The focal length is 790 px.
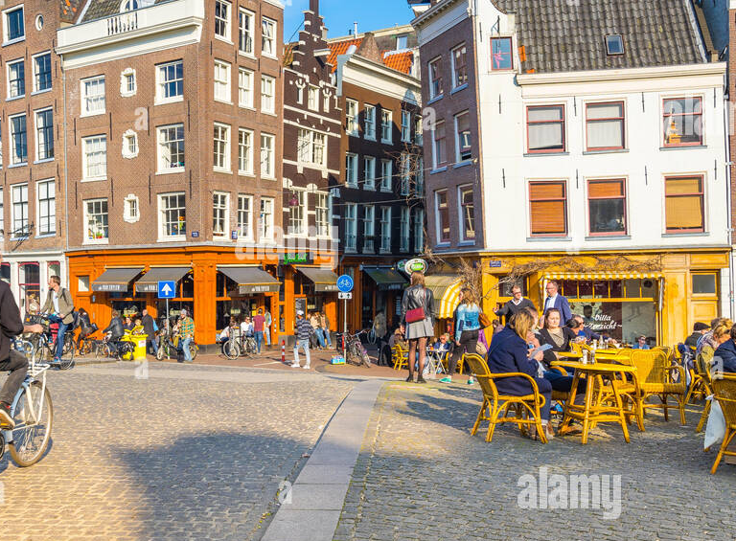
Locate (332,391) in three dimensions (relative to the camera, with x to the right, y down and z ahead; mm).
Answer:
(-674, 2232, 14624)

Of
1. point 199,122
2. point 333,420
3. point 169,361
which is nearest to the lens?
point 333,420

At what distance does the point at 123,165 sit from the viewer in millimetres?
32999

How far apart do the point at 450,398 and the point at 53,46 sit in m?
29.1

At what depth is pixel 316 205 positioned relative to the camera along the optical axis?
38781mm

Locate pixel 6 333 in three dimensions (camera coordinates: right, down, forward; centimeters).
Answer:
(-323, 56, 680)

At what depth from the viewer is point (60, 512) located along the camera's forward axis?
5.94m

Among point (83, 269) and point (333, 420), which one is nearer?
point (333, 420)

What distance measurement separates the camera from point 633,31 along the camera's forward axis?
30925 mm

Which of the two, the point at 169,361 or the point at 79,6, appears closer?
the point at 169,361

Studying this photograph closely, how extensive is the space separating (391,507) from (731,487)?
312 centimetres

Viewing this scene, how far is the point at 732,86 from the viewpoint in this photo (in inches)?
1157

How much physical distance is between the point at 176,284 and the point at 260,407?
20615 mm

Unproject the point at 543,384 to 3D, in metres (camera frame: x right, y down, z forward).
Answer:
(2.05, 1.35, 9.59)

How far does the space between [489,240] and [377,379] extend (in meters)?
15.0

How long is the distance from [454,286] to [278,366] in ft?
29.1

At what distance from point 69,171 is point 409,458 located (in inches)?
1182

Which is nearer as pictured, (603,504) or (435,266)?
(603,504)

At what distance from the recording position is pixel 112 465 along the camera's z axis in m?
7.66

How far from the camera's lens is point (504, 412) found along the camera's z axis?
974 centimetres

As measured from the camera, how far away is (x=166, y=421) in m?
10.6

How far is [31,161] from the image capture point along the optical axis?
35.3 metres

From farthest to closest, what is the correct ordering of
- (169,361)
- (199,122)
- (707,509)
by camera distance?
1. (199,122)
2. (169,361)
3. (707,509)
